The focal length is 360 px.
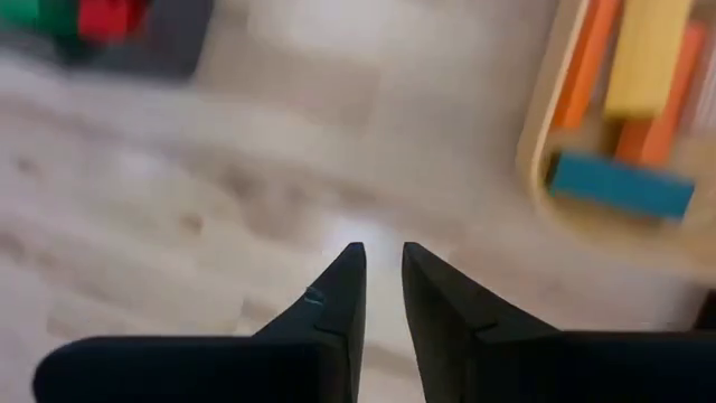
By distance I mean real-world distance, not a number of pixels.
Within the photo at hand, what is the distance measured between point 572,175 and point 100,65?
0.327 metres

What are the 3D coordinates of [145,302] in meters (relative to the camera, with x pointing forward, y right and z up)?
(0.277, -0.162, -0.079)

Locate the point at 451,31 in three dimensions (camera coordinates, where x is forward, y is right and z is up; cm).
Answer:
(22.5, 5.9, 10.5)

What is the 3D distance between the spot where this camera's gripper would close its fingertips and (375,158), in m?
0.139

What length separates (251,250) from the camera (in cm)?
26.0

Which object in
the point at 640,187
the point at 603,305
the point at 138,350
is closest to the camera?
the point at 138,350

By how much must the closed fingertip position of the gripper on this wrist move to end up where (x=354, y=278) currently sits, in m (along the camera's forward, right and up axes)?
(-0.029, -0.011, 0.001)

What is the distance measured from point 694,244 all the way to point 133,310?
1.265 feet

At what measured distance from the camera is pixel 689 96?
0.639 feet

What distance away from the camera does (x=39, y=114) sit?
27.5 centimetres

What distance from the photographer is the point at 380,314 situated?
0.250 m

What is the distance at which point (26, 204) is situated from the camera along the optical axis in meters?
0.285

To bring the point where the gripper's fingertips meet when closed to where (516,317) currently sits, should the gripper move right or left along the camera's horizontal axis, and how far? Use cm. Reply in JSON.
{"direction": "right", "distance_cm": 1.8}

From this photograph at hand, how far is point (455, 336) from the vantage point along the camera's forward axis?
66 mm

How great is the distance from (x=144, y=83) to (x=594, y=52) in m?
0.290

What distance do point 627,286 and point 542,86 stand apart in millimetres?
137

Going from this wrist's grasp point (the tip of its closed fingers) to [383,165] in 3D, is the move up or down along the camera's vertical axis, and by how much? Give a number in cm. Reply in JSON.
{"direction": "up", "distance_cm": 4.2}

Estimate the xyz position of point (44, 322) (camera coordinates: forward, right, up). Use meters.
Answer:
(0.294, -0.255, -0.100)

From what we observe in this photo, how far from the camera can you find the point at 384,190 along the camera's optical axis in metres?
0.241

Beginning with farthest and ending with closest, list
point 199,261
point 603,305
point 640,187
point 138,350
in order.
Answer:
point 199,261
point 603,305
point 640,187
point 138,350

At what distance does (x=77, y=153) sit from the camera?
274 millimetres

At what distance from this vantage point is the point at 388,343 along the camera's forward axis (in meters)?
0.251

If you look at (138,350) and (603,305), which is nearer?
(138,350)

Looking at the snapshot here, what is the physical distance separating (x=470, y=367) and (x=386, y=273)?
0.615 ft

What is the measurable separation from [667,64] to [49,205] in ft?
1.375

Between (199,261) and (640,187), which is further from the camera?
(199,261)
